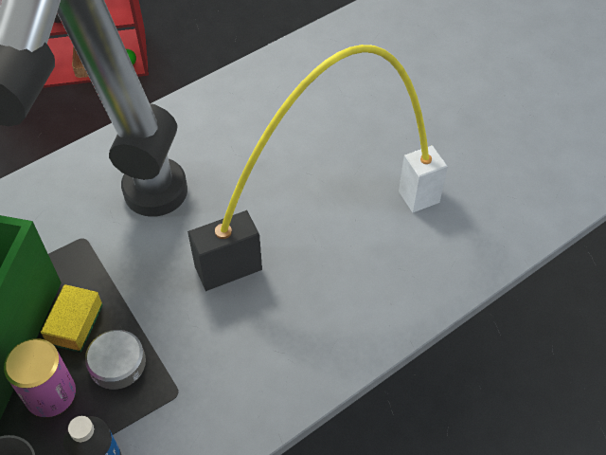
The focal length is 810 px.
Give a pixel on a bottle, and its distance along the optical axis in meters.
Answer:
(89, 437), 1.040 meters

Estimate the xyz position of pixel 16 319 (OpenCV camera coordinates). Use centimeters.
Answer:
(-41.5, 13.4, 117.3)

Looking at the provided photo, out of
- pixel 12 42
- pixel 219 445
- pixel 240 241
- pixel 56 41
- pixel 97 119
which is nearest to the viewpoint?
pixel 12 42

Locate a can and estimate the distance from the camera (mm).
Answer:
(115, 359), 1192 mm

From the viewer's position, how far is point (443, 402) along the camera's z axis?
6.458ft

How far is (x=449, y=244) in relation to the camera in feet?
4.446

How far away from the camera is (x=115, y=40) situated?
1.134 meters

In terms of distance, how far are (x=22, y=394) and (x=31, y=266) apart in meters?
0.190

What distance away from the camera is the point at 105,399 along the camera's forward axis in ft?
3.914

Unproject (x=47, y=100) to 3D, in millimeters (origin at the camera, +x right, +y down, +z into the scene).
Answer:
(-805, -402, 2556)

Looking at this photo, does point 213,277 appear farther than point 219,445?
Yes

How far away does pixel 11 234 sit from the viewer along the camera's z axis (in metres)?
1.191

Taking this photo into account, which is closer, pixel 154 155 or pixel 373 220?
pixel 154 155

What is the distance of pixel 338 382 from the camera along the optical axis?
47.66 inches

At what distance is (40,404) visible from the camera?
1135 mm

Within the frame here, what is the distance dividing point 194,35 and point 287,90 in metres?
1.273

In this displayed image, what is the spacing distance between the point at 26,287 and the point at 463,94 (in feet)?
2.868

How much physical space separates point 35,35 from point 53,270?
418 millimetres

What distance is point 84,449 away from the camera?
104.6 cm
